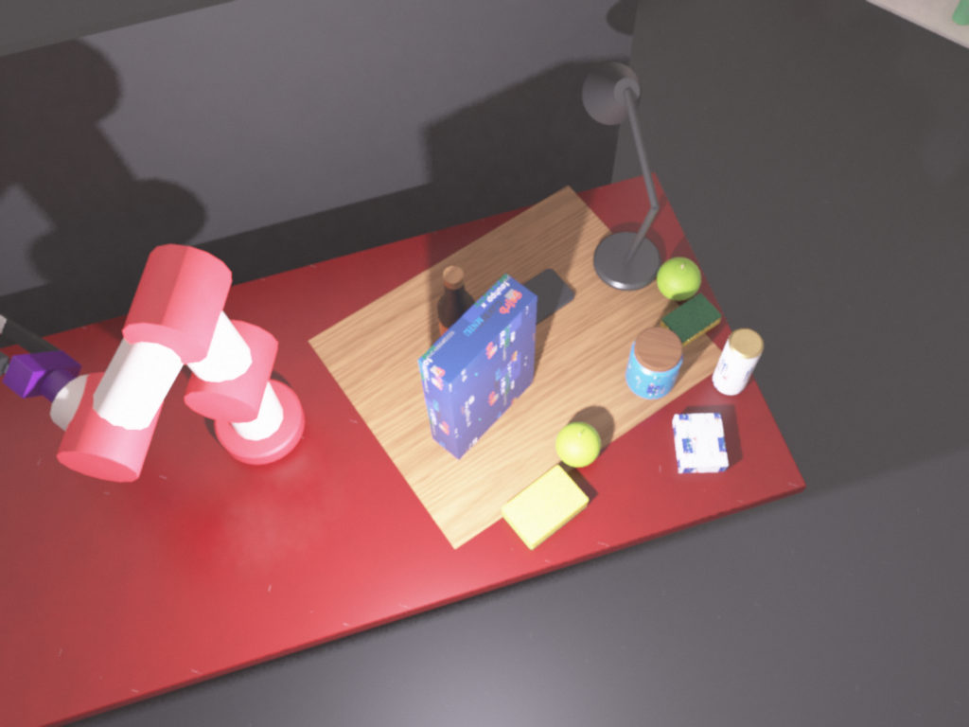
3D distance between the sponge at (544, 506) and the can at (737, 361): 37 cm
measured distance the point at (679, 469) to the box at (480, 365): 39 cm
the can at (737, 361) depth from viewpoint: 149 cm
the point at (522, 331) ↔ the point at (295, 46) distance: 58 cm
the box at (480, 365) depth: 136 cm
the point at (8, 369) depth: 133 cm
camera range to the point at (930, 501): 214 cm
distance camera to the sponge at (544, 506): 148 cm
